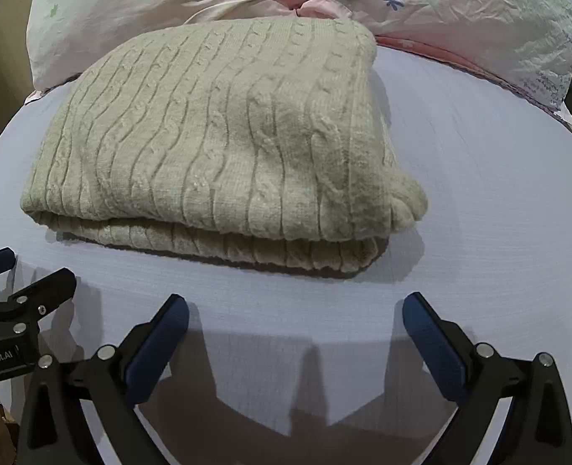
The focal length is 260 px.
range to the point at 402,352 - 10.1cm.
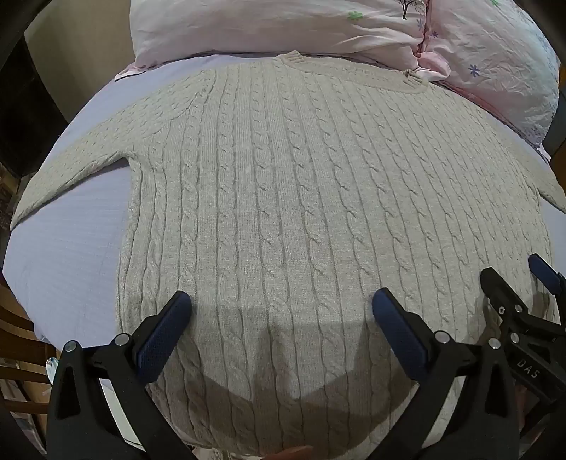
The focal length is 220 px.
range to the point at 174,72 - 22.8cm.
